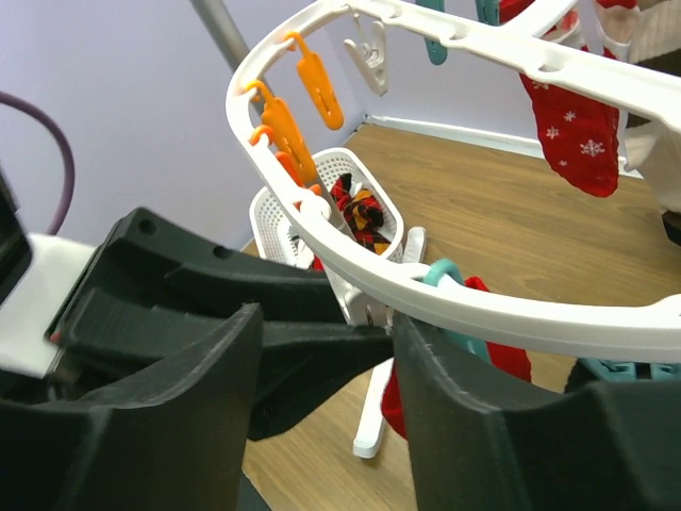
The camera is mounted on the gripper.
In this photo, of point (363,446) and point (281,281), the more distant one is point (363,446).
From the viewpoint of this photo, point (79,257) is 175 millimetres away.
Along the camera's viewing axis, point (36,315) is 155 millimetres out.
